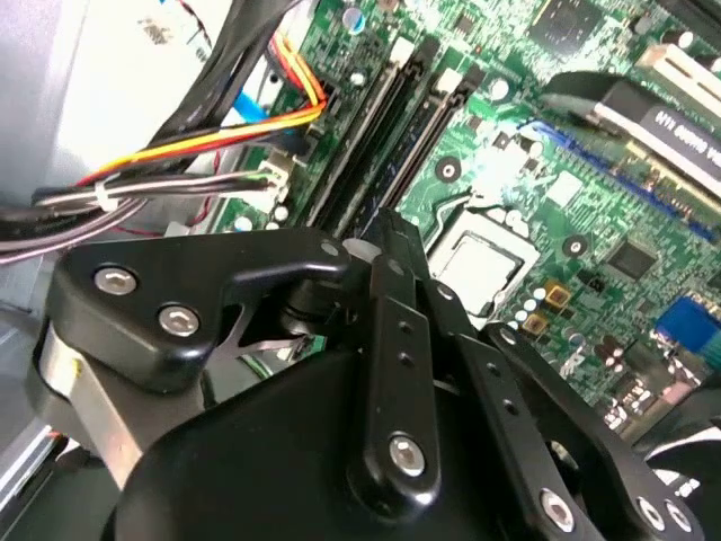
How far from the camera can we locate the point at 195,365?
7.2 centimetres

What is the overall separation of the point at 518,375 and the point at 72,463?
0.193 metres

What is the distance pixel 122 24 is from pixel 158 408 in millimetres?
191

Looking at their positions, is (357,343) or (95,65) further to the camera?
(95,65)

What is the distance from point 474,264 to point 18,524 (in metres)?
0.236

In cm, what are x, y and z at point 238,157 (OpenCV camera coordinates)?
(-5.4, -4.9, 19.9)

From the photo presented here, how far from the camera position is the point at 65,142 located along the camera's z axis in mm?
212

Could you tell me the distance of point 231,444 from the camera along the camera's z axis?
62mm

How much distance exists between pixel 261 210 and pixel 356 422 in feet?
0.426

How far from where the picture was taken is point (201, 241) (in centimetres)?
9.5

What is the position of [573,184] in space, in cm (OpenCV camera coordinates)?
(9.8, -3.8, 20.3)

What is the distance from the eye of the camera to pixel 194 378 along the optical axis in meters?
0.075

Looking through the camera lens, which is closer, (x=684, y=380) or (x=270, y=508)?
(x=270, y=508)

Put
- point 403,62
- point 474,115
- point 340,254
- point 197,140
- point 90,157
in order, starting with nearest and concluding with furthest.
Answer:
point 340,254 < point 197,140 < point 403,62 < point 474,115 < point 90,157

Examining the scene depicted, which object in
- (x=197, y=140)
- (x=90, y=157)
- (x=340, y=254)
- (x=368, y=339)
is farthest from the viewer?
(x=90, y=157)

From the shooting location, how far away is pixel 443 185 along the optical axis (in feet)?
0.668

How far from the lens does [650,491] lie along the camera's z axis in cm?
8.6

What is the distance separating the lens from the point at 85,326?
0.229ft

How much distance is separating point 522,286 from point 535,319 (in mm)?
19

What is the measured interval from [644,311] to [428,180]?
0.138 metres

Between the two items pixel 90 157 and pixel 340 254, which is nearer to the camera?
pixel 340 254

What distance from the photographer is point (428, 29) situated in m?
0.176

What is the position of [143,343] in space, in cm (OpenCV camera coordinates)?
(-3.3, 1.2, 6.8)
